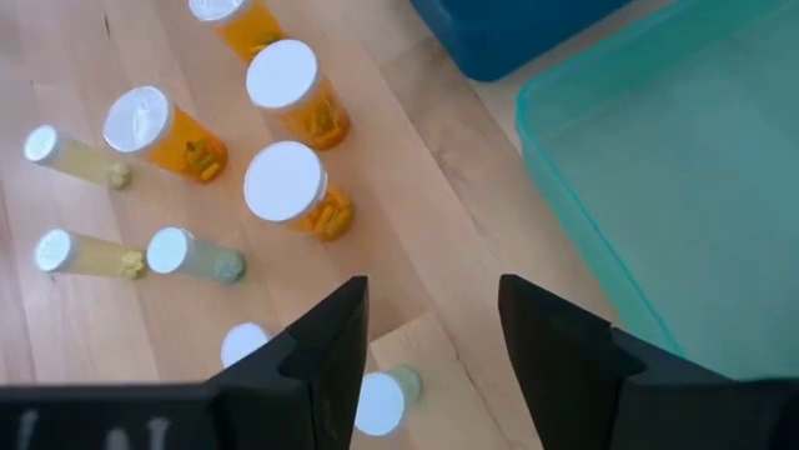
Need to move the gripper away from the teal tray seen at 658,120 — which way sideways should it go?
left
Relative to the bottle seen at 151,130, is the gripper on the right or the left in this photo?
right
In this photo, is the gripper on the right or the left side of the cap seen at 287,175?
right
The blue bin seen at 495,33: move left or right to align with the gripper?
left
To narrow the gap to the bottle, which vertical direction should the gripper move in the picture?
up
